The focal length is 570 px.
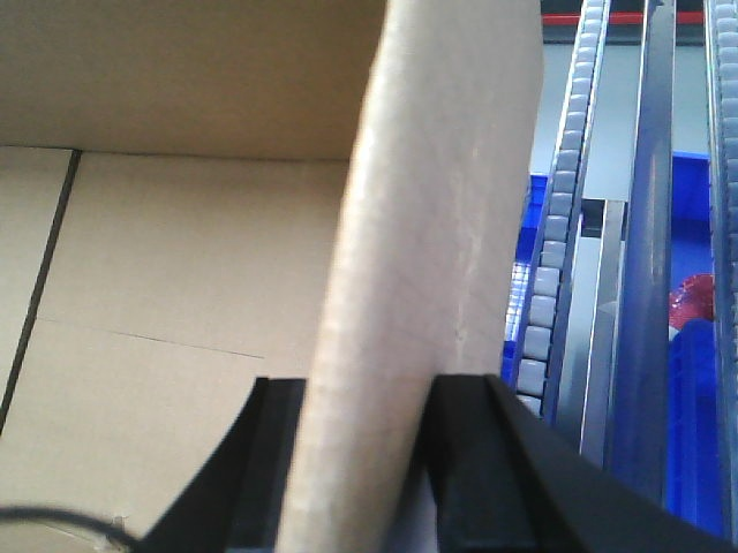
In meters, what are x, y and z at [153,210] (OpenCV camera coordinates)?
(-0.144, -0.033, 0.389)

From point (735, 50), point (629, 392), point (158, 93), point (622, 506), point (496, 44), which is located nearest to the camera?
point (622, 506)

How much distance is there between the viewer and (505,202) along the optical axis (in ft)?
0.573

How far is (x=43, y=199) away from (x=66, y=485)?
199mm

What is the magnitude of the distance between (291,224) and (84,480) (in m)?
0.196

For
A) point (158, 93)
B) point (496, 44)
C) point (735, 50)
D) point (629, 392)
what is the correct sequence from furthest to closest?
point (735, 50)
point (629, 392)
point (158, 93)
point (496, 44)

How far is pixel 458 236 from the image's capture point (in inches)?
4.79

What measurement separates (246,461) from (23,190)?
1.360 ft

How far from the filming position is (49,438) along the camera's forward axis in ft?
1.208

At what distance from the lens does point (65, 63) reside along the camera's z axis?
0.930ft

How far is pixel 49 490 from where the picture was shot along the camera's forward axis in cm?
34.9

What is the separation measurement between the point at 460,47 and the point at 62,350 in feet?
1.192

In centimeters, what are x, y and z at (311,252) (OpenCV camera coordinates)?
(-3.4, -0.3, 34.7)

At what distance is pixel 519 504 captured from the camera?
0.076 m

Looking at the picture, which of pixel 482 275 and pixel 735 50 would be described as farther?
pixel 735 50

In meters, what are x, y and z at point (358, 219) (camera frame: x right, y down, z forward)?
(-0.001, -0.006, 0.081)

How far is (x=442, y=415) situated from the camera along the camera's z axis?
95 mm

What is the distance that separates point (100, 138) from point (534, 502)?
0.382 m

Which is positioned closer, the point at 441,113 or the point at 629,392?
the point at 441,113

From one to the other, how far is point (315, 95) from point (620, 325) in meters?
0.371

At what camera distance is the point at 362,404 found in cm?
7.5

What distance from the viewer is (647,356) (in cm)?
47.2
